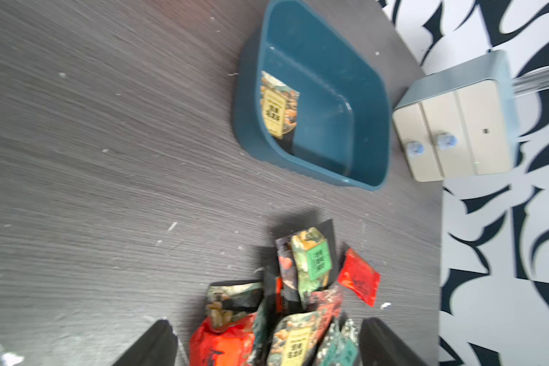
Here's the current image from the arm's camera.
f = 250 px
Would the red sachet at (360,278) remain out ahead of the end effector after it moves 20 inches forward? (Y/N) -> N
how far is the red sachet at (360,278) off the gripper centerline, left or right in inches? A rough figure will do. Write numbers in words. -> right six inches
